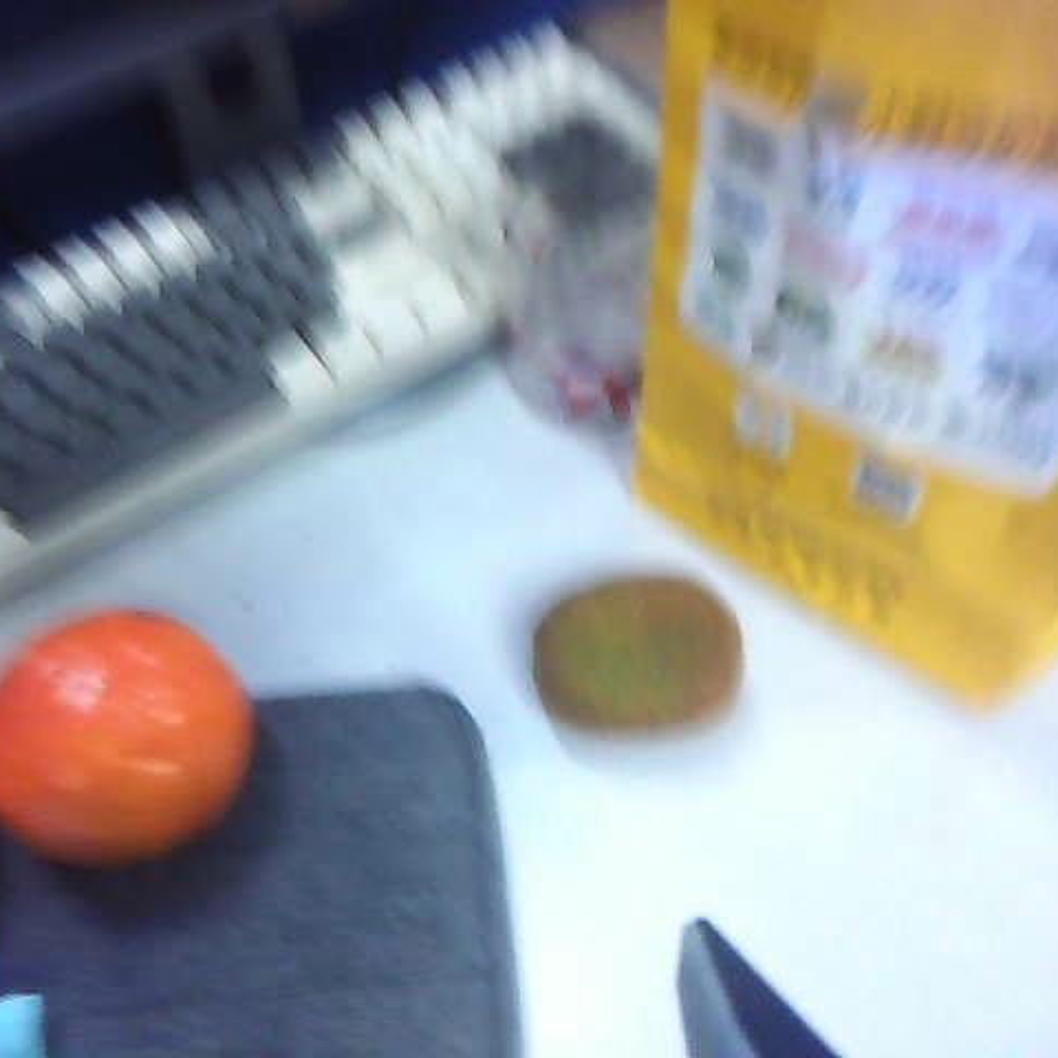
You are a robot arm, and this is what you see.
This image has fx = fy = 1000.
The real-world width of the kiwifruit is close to 6.9 cm.
